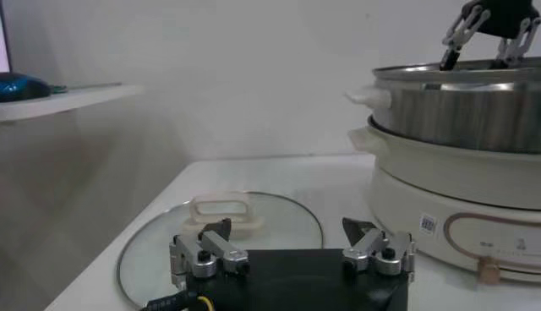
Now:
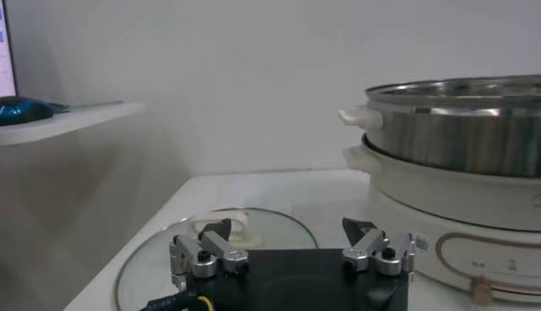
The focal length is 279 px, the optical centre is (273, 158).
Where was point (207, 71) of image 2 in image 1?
[207, 53]
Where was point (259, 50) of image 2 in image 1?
[260, 31]
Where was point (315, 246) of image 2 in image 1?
[320, 230]
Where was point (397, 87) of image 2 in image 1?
[406, 69]
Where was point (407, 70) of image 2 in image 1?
[413, 53]
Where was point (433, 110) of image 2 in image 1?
[443, 86]
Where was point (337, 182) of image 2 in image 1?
[340, 167]
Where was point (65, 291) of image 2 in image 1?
[66, 276]
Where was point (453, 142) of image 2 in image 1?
[465, 119]
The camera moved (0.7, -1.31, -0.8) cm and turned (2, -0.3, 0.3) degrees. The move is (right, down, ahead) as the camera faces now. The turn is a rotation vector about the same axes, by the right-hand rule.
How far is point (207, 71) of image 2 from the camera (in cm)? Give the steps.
Same point in image 1: (207, 53)
Lens distortion: small
With the camera's turn undone = (207, 53) rotated by (-2, 0.3, -0.3) degrees = (209, 64)
Disparity in y = 64 - 71 = -7 px, too small to triangulate
Depth ≈ 68.3 cm
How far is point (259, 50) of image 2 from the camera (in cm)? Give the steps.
Same point in image 1: (260, 31)
Lens distortion: small
With the camera's turn undone = (260, 31) rotated by (-2, 0.3, -0.3) degrees = (261, 43)
Disparity in y = 43 - 50 = -7 px, too small to triangulate
Depth ≈ 66.1 cm
